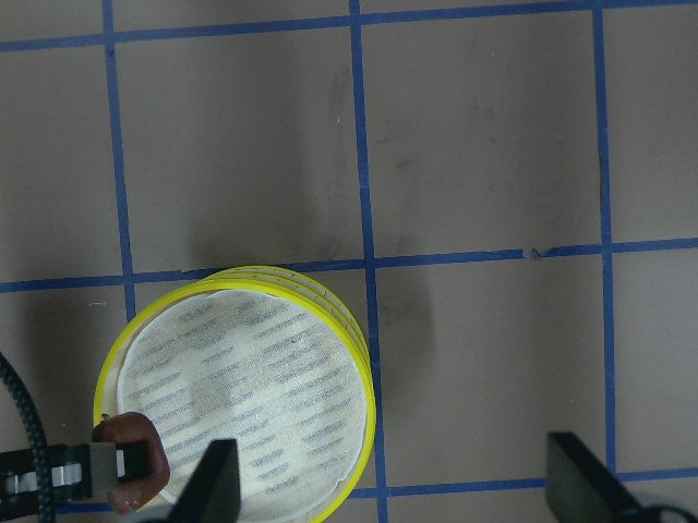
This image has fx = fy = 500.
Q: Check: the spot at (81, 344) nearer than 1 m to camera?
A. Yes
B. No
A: A.
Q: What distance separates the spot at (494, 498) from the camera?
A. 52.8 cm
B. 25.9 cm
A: A.
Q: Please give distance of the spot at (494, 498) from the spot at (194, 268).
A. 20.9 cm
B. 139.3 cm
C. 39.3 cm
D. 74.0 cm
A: C.
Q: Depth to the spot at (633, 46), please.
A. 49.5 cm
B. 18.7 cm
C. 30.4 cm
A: A.
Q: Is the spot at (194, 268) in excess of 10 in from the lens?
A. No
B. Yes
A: B.
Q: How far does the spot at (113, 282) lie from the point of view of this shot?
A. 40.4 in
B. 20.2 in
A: B.
